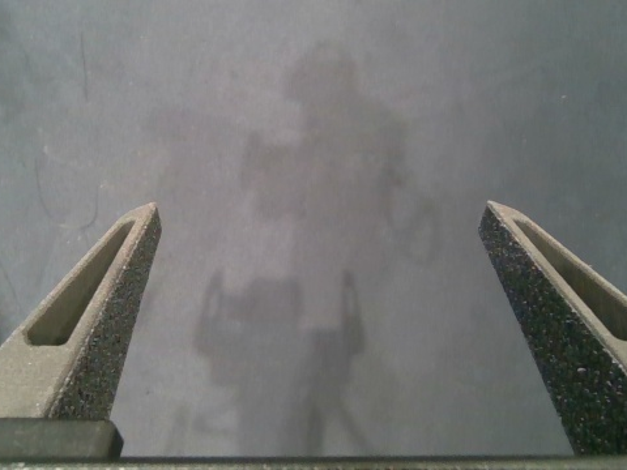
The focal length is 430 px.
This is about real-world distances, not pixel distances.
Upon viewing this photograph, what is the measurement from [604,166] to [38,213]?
0.468m

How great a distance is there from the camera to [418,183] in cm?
35.6

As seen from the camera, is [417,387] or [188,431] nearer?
[188,431]

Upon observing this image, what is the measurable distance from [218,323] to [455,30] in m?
0.315

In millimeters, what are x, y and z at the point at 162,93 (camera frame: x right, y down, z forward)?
(-123, -115, 335)

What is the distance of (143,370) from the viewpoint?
0.317m

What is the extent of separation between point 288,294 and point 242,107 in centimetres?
15.6

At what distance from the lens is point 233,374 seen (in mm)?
325

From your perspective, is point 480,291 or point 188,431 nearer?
point 188,431

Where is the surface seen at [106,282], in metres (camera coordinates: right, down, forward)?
(-0.046, 0.011, 0.091)

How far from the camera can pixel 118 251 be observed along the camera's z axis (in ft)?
0.328

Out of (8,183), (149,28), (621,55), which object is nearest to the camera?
(8,183)

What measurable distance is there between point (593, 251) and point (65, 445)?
41.1cm

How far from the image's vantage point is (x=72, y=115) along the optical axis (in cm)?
32.5

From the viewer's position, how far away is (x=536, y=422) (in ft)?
1.155

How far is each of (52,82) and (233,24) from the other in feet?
0.505

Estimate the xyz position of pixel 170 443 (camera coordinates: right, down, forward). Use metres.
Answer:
(-0.110, 0.159, 0.315)

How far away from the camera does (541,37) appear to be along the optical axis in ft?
1.250

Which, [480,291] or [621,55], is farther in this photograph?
[621,55]

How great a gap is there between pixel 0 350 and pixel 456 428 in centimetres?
34.6

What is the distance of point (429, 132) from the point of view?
0.361 metres

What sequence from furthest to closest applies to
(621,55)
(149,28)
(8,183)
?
(621,55) → (149,28) → (8,183)

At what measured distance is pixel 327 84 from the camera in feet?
1.158
